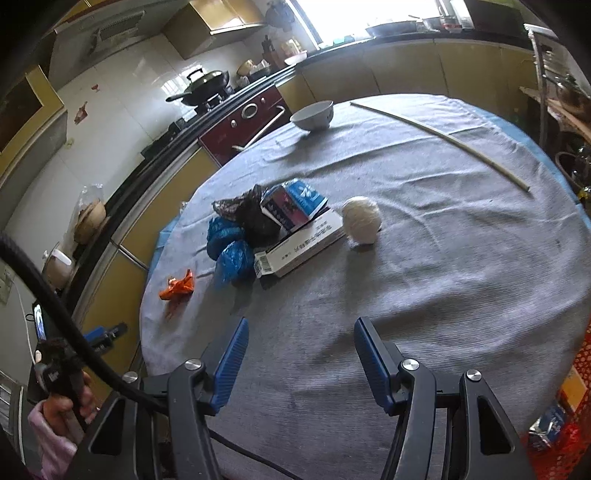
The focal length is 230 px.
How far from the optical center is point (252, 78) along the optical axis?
1.246 meters

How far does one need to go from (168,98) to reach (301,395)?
1.086m

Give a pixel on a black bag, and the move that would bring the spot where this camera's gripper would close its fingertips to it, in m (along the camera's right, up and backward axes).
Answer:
(251, 218), offset (-0.065, 0.093, -0.171)

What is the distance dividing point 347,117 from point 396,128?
6.97 inches

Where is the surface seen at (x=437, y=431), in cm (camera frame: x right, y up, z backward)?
(10.4, -12.9, -11.0)

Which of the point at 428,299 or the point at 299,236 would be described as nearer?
the point at 428,299

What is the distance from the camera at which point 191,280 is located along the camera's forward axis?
0.350 meters

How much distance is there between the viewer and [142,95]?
30.71 inches

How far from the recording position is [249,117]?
784 mm

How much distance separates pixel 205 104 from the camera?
2.456 ft

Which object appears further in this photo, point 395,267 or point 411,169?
point 411,169

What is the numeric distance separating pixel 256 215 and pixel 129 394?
10.52 inches

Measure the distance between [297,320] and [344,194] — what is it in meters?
0.190

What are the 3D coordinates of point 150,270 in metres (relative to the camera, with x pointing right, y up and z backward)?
(-0.367, -0.026, -0.476)

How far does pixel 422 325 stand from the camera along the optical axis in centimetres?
16.7

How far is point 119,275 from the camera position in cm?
45.8

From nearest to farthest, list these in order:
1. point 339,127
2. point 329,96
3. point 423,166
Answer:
1. point 423,166
2. point 339,127
3. point 329,96

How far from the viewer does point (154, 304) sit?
0.386 meters
